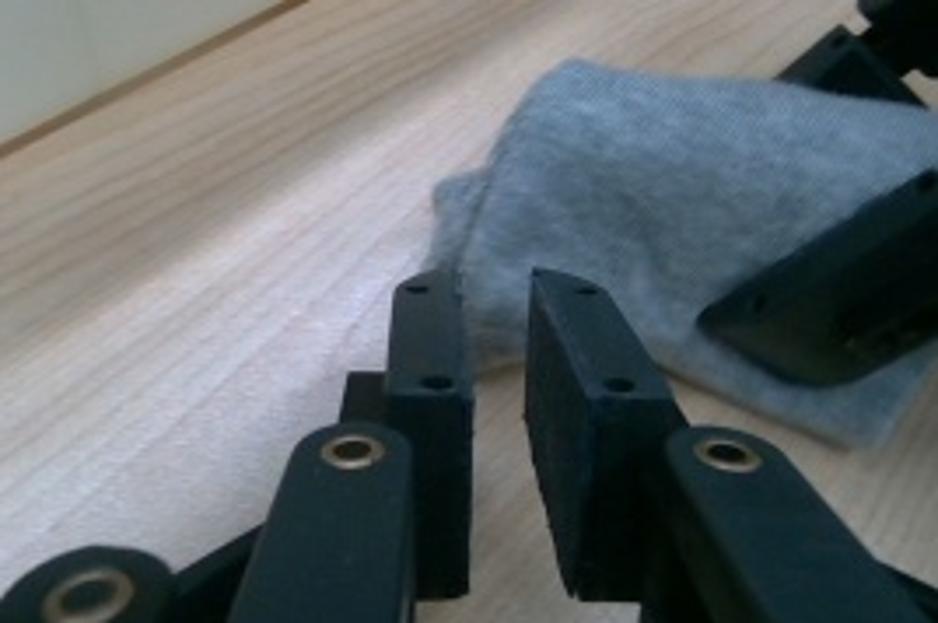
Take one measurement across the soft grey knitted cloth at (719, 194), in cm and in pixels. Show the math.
True span ≈ 4.4 cm
Edge pixels: (682, 372), (744, 81)
Span in pixels = √((744 - 682)² + (372 - 81)²) = 298 px
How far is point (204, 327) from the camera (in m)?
0.131
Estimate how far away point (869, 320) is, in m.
0.094
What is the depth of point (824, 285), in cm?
9.3
